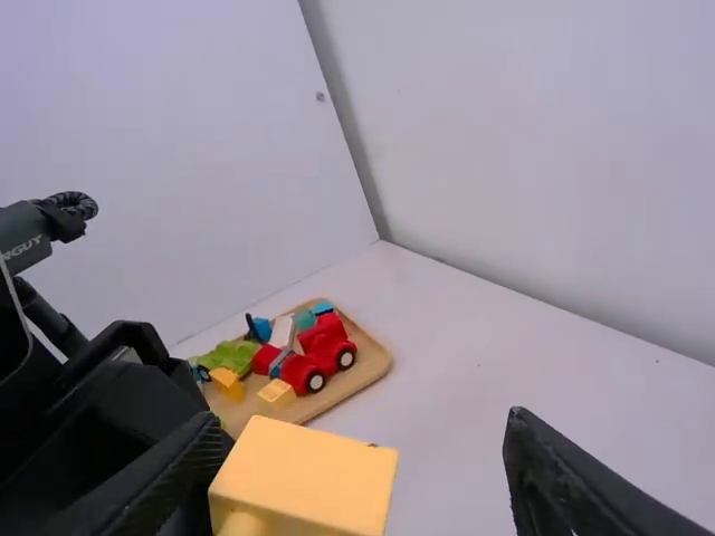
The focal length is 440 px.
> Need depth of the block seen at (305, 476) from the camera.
The image puts the block seen at (305, 476) at a depth of 8.3 cm.
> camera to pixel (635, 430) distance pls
The distance from the camera to pixel (635, 430) comes out to 35.2 cm.
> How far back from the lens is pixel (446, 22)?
The distance between the lens and pixel (446, 22) is 51.5 cm.
